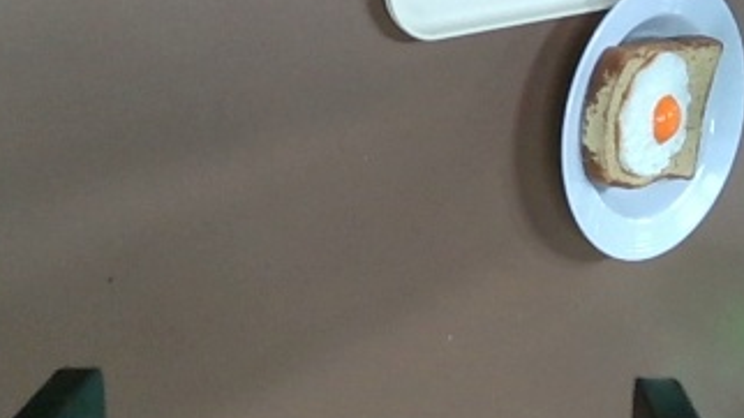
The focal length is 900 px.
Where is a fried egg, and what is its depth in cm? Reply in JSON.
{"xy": [657, 107], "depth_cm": 64.1}
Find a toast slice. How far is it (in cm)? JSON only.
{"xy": [620, 63], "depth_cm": 61.9}
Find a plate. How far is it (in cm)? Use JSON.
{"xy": [631, 225], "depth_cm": 68.1}
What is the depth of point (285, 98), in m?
0.509
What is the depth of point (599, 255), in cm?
70.9
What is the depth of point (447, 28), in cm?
56.9
